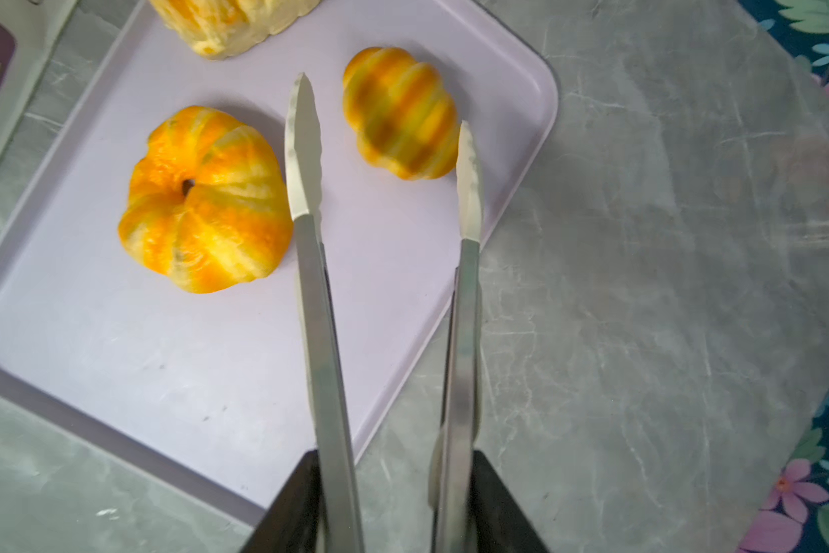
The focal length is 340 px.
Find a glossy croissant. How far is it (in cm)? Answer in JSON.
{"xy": [205, 223], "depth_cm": 19.1}
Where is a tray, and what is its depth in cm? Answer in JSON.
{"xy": [165, 373], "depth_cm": 23.7}
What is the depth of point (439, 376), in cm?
26.7
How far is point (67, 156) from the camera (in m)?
0.220
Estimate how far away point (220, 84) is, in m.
0.231
